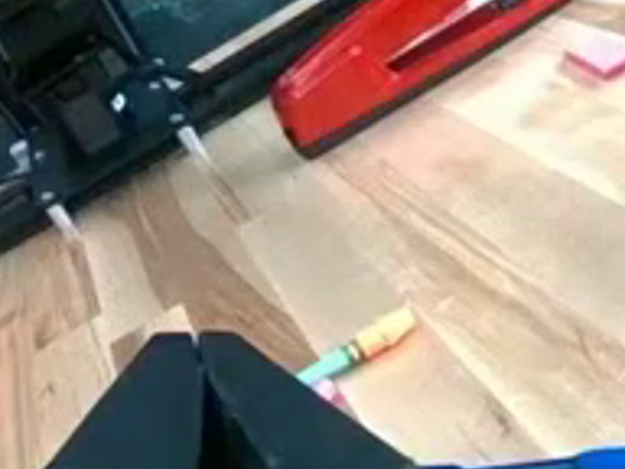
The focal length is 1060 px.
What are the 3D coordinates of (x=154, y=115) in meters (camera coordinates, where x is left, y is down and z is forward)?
(0.112, -0.084, 0.737)

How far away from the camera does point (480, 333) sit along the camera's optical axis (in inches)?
16.35

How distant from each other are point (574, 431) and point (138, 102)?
47.4cm

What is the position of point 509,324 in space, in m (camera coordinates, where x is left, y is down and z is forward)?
(-0.070, 0.033, 0.413)

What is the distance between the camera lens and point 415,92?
0.624 meters

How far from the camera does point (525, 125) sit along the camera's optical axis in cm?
53.9

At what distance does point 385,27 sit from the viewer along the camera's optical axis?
620 millimetres

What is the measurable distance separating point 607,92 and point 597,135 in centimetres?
4.0

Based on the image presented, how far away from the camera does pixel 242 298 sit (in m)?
0.520

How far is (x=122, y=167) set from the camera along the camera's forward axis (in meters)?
0.725

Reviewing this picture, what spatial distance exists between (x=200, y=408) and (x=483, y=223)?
40.3 centimetres

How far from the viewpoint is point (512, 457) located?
35.5 centimetres

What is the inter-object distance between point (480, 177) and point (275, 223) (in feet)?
0.375

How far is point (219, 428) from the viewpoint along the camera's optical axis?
0.086 m

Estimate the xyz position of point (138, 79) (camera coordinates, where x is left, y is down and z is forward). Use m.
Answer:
(0.127, -0.113, 0.756)

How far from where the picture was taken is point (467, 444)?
0.370 metres

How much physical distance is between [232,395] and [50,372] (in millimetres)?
475

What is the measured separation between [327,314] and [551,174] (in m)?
0.116
